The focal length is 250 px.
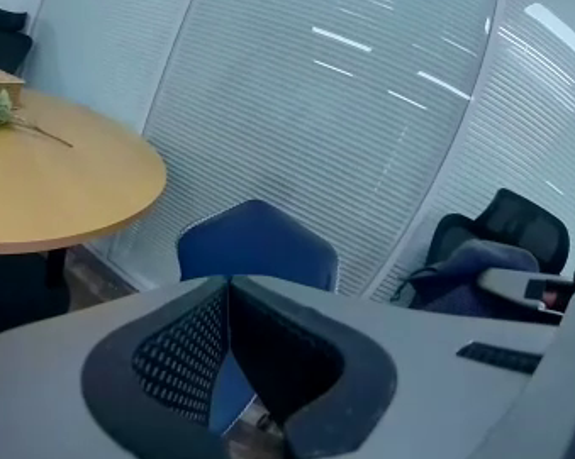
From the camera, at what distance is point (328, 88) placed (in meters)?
0.763

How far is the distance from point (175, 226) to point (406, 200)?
87.0 centimetres

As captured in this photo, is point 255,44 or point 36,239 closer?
point 36,239

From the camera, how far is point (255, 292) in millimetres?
100

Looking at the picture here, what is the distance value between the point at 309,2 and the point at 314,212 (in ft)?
2.394

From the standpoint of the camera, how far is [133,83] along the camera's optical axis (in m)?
0.793

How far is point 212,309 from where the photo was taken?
0.328 ft

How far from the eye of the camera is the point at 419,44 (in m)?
0.683

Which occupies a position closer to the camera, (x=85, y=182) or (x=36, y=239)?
(x=36, y=239)

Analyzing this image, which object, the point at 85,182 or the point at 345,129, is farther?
the point at 345,129

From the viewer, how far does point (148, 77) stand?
30.69 inches

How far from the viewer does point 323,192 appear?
89.0 centimetres

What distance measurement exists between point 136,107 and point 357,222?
3.154 feet

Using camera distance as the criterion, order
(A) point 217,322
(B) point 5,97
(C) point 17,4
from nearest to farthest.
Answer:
(A) point 217,322 → (B) point 5,97 → (C) point 17,4

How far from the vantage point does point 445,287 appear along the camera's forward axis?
32.0 centimetres

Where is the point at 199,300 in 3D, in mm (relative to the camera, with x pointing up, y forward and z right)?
(-27, 91, -30)

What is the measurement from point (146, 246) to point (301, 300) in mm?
1149

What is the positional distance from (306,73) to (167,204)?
737 mm

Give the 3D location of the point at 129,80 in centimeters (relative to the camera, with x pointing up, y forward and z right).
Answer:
(59.1, 78.9, -63.4)

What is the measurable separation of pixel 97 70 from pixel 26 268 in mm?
976

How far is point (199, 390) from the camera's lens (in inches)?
3.84

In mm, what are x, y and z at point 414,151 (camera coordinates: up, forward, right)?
(233, 813, 427)

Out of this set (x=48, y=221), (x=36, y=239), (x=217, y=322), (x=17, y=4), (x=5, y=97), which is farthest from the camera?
(x=17, y=4)
